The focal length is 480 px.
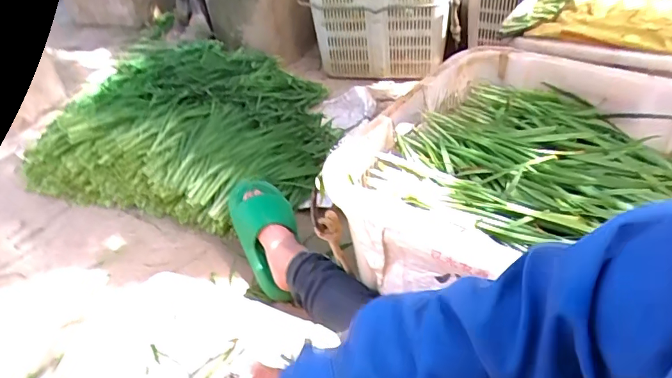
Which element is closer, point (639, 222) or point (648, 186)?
point (639, 222)

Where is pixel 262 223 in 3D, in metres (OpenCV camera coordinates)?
(-0.139, 0.066, 0.909)

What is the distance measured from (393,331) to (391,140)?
0.384 m

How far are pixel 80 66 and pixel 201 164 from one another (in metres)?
1.037

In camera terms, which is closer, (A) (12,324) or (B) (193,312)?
(B) (193,312)

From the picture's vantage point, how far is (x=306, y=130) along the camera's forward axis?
1.200m

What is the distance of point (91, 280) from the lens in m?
1.007

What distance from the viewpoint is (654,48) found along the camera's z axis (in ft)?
2.699

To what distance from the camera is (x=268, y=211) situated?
0.924 meters

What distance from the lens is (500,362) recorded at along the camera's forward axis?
32.6 cm

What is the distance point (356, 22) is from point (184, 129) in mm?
573

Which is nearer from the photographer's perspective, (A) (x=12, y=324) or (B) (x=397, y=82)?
(A) (x=12, y=324)

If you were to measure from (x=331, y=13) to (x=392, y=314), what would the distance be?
1.128 metres

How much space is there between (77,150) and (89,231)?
187mm

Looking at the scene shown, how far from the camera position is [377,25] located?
52.65 inches

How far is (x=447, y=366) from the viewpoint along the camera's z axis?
339 mm

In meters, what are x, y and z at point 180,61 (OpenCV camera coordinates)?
(-0.400, -0.326, 1.241)

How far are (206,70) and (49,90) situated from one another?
0.636 meters

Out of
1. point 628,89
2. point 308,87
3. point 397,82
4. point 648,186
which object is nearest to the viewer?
point 648,186

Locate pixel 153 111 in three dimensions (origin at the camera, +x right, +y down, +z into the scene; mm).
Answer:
(-411, -176, 1090)

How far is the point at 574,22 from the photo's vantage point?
2.924 feet

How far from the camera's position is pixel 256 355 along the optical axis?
2.163 feet

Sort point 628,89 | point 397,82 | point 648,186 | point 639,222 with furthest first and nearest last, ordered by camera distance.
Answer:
point 397,82 → point 628,89 → point 648,186 → point 639,222
